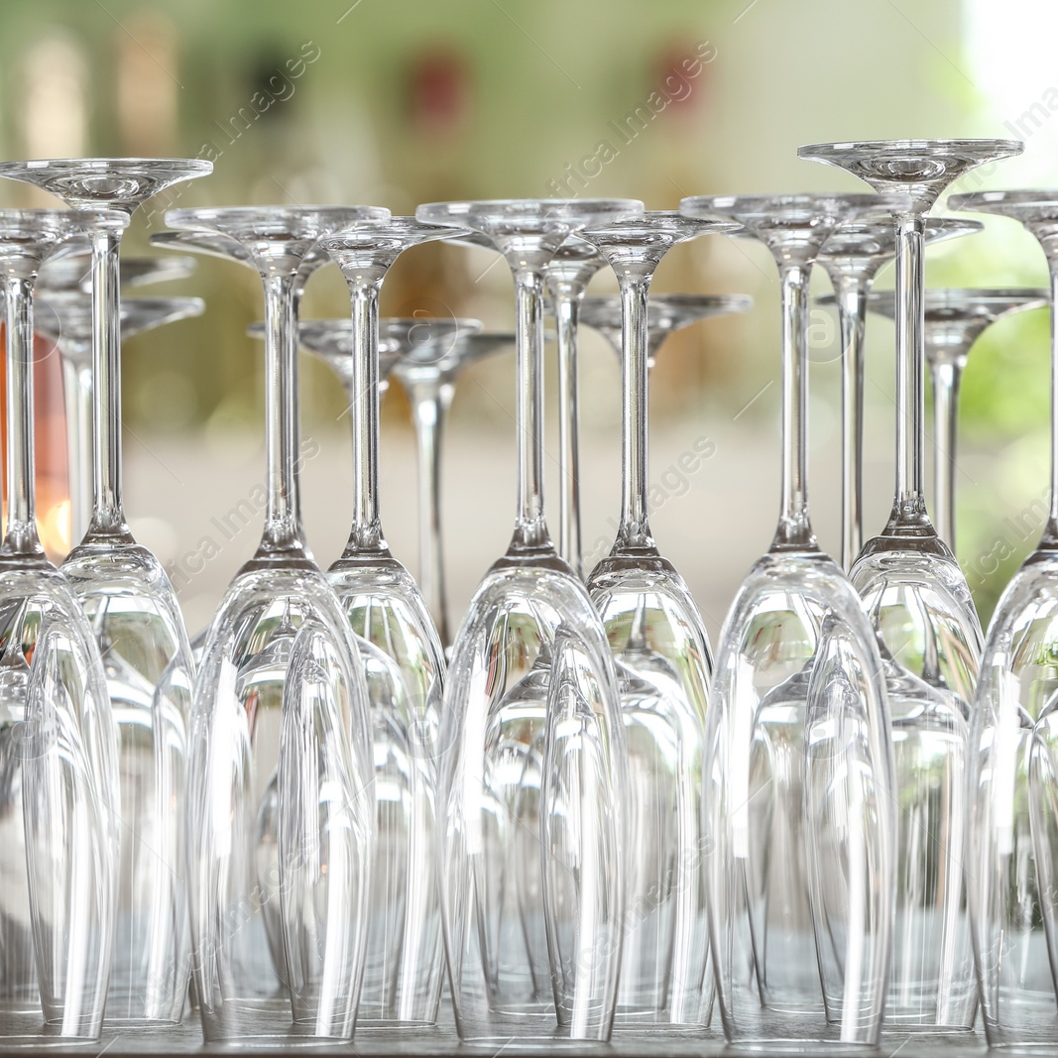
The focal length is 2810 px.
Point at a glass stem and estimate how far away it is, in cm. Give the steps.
Pixel: (910, 378)
Edge pixels: (910, 527), (913, 213)
Apparent span = √((913 − 910)² + (527 − 213)²) = 314 px
Actual span ≈ 8.2 cm
Depth = focal length × actual span ÷ apparent span = 2810 × 8.2 ÷ 314 = 73.4 cm
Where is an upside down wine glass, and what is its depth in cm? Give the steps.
Pixel: (920, 610)
Edge pixels: (907, 140), (932, 1028)
Apparent span = √((932 − 907)² + (1028 − 140)²) = 888 px
Actual span ≈ 22.9 cm
Depth = focal length × actual span ÷ apparent span = 2810 × 22.9 ÷ 888 = 72.5 cm
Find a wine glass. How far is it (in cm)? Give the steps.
Pixel: (128, 603)
Edge pixels: (103, 159), (160, 1022)
Apparent span = √((160 − 103)² + (1022 − 159)²) = 865 px
Actual span ≈ 22.7 cm
Depth = focal length × actual span ÷ apparent span = 2810 × 22.7 ÷ 865 = 73.7 cm
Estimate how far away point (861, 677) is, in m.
0.696
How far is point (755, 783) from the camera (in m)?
0.696
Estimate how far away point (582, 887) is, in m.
0.690
